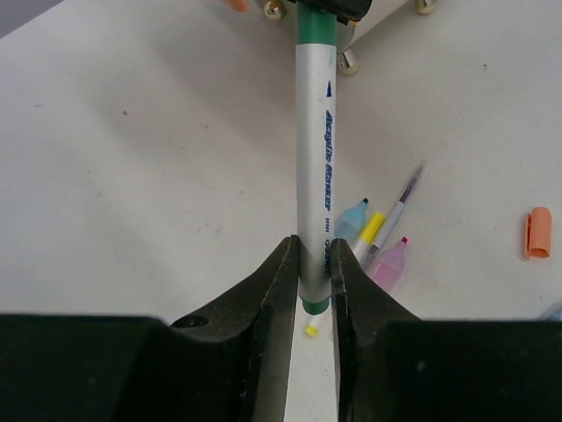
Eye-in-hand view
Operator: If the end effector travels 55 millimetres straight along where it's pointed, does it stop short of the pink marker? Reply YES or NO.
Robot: YES
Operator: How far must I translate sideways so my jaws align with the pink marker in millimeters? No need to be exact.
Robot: 52 millimetres right or so.
